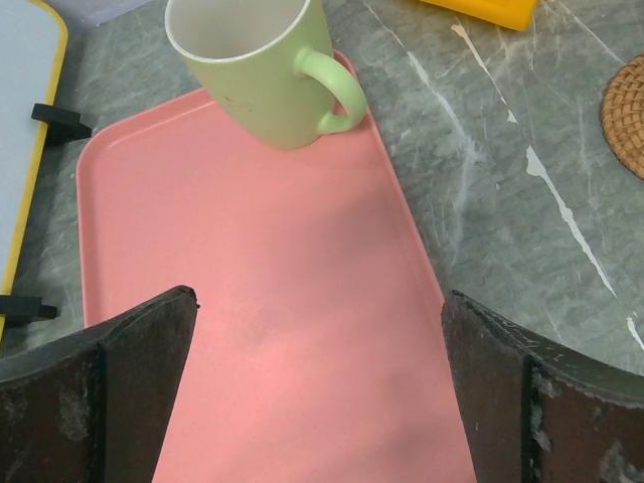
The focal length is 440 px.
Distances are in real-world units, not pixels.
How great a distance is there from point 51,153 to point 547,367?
0.402m

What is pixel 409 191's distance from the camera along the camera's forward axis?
277 mm

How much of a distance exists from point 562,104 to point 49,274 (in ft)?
1.230

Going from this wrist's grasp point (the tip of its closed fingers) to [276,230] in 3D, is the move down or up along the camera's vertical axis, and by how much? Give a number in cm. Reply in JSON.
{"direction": "up", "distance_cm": 2.5}

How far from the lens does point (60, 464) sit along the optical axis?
78mm

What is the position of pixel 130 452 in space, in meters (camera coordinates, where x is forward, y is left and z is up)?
(0.104, 0.046, -0.050)

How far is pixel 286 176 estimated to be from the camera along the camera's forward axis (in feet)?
0.977

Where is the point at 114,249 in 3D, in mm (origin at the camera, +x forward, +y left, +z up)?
(313, 148, -5)

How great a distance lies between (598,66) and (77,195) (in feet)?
1.213

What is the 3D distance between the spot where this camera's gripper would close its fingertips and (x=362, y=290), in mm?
114

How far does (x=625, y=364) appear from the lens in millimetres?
216

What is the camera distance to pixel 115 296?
300 mm

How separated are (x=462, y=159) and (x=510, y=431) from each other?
213 millimetres

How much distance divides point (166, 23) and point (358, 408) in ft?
0.752

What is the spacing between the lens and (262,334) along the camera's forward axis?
0.266 meters

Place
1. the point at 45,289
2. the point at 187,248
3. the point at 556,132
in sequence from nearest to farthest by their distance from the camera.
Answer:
the point at 556,132 → the point at 187,248 → the point at 45,289

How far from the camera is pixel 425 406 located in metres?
0.230

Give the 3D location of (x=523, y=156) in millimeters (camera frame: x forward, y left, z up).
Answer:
(266, -126, 53)

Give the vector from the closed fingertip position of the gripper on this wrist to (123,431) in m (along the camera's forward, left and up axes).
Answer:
(-0.049, 0.044, -0.025)

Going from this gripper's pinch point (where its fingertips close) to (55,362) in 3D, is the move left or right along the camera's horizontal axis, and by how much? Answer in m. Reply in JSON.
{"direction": "left", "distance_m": 0.048}

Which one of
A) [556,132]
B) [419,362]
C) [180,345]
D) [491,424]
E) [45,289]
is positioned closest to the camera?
[491,424]

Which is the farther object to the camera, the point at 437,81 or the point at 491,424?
the point at 437,81

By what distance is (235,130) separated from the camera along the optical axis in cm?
32.1

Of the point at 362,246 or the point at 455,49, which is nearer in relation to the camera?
the point at 362,246

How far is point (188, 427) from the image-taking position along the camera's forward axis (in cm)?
25.8

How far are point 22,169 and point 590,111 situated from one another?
0.394 meters

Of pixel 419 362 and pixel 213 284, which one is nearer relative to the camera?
pixel 419 362
